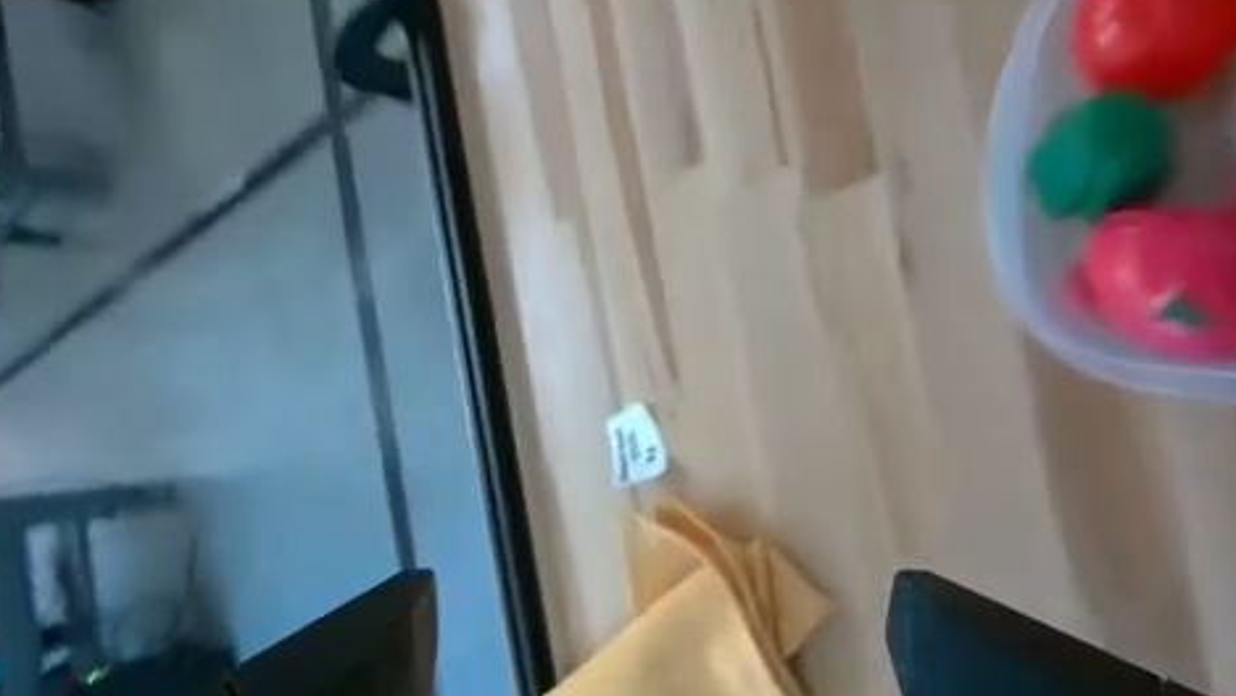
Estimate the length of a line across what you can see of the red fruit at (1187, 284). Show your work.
Physical span: about 4.9 cm
Edges: (1187, 212), (1187, 359)
Span in the image = 359 - 212 = 147 px
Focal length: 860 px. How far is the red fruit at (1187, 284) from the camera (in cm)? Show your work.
Depth = focal length * physical span / span in the image = 860 * 4.9 / 147 = 28.7 cm
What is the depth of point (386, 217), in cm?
207.5
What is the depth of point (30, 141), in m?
3.418
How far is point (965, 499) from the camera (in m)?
0.381
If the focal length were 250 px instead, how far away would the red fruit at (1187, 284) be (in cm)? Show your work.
Depth = focal length * physical span / span in the image = 250 * 4.9 / 147 = 8.3 cm
